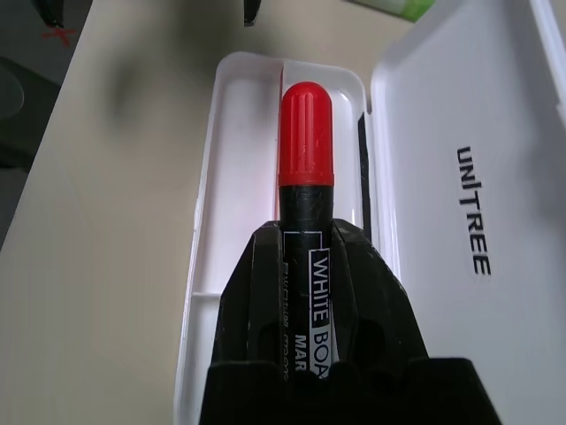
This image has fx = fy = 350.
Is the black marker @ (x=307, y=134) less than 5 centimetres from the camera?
no
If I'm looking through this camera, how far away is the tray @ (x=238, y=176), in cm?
It's roughly 18.4 centimetres from the lens.
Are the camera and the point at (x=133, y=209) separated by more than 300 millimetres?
no
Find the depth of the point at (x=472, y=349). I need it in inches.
That's 5.0 inches.
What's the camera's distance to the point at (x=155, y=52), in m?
Maybe 0.204 metres.
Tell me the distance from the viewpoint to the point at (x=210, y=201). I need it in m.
The camera is 0.177 metres from the point at (x=210, y=201).
